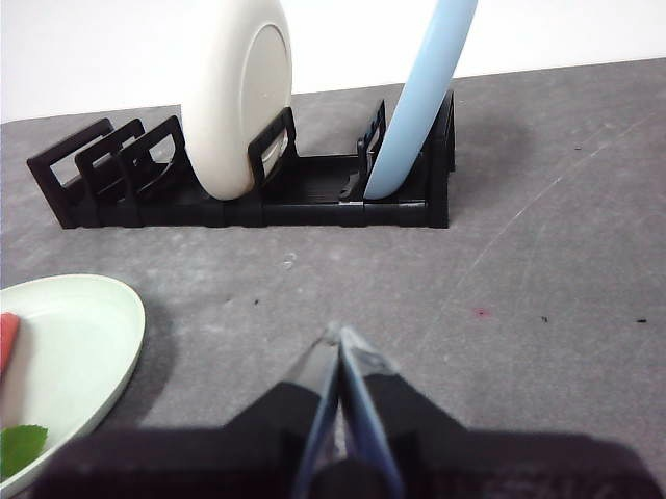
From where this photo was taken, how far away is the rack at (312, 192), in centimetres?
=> 46.4 centimetres
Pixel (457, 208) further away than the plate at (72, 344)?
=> Yes
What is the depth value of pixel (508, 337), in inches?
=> 11.0 inches
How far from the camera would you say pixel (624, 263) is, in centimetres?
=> 31.6 centimetres
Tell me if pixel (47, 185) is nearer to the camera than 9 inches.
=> No
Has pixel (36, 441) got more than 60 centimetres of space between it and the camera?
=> No
